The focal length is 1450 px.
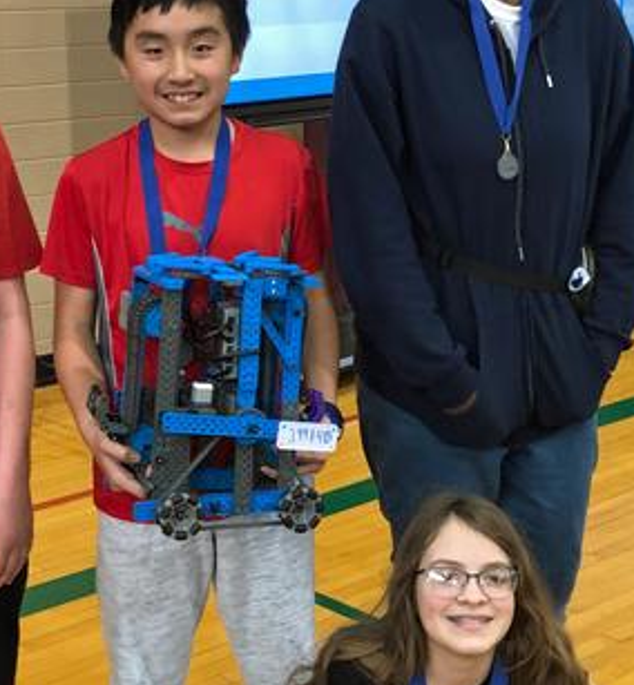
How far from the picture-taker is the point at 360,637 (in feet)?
5.76

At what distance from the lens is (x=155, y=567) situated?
187 cm

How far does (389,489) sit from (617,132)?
56 cm

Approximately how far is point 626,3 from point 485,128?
5058 mm

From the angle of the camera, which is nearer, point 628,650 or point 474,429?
point 474,429

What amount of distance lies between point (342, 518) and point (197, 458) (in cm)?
209

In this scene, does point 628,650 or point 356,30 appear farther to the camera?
point 628,650

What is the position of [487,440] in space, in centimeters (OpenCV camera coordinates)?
(22, 12, 187)

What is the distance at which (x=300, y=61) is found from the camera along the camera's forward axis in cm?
524

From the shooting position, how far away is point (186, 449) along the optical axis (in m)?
1.77

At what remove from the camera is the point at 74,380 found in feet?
6.25

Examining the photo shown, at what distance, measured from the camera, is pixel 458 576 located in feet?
5.46

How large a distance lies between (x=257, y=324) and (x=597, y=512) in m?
2.32

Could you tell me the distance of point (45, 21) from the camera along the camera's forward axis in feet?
16.5

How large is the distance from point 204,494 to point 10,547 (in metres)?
0.27

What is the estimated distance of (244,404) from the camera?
178 cm

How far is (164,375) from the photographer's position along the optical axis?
175 cm

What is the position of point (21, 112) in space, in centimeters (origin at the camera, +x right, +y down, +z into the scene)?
(-105, -81, 504)

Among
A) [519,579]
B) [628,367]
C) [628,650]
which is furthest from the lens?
[628,367]

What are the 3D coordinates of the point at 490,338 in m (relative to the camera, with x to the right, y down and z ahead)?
(0.22, -0.01, 1.84)

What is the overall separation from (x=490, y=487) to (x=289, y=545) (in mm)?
271

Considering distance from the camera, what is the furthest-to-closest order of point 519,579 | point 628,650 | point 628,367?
1. point 628,367
2. point 628,650
3. point 519,579

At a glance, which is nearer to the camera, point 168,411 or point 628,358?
point 168,411
